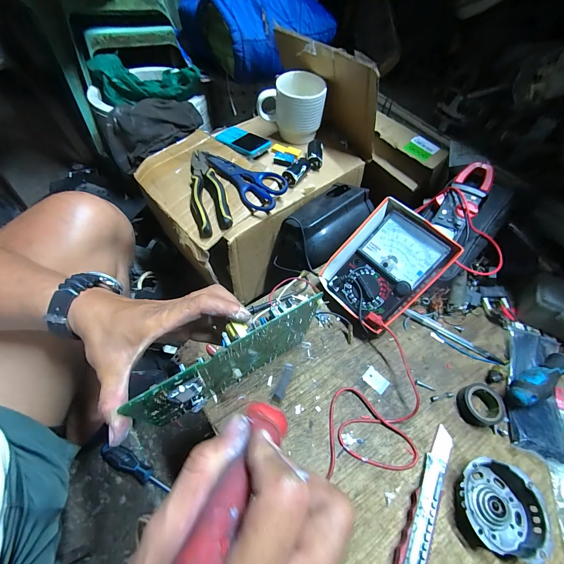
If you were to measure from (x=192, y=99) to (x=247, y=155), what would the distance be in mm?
298

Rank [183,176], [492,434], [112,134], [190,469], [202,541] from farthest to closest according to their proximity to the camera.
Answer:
[112,134] > [183,176] > [492,434] > [190,469] > [202,541]

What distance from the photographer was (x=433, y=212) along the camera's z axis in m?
0.47

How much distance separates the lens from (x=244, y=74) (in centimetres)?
63.0

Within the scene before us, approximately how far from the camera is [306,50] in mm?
501

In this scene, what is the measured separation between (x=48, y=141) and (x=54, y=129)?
6.3 cm

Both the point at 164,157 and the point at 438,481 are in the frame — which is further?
the point at 164,157

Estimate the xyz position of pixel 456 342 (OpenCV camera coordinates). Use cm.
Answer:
(26.1, 9.0, 42.9)

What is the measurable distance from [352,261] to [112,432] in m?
0.35

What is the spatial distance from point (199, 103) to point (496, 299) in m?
0.76

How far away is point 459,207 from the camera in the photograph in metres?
0.43

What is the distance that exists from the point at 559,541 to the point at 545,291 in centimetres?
29.8

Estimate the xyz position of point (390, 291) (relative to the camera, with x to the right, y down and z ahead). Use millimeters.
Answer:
(152, 13, 402)

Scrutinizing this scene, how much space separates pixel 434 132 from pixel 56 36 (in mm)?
989

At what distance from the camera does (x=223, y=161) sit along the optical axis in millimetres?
526

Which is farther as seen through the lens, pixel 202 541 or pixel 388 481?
pixel 388 481

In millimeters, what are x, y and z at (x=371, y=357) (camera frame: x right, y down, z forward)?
(127, 108, 411)

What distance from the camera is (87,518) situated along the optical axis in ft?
1.78

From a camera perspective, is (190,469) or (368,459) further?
(368,459)

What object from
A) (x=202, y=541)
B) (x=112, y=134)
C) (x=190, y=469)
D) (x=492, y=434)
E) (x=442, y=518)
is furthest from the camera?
(x=112, y=134)

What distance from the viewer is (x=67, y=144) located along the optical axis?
1.21m

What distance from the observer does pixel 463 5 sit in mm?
546

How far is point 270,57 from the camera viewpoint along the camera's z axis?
60.1cm
